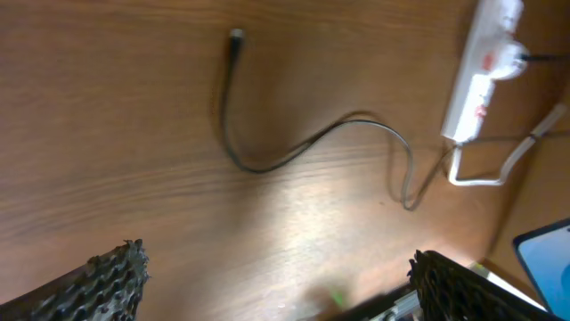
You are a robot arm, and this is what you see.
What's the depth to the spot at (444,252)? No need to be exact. Close to 66cm.
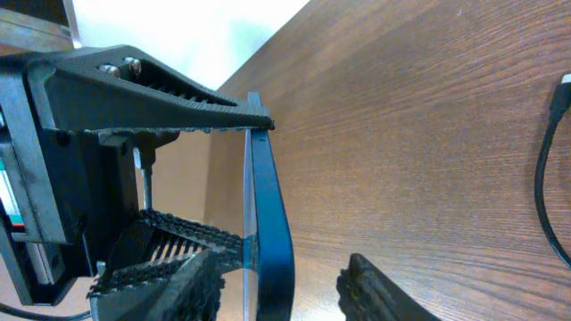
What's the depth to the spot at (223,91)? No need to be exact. Close to 86cm.
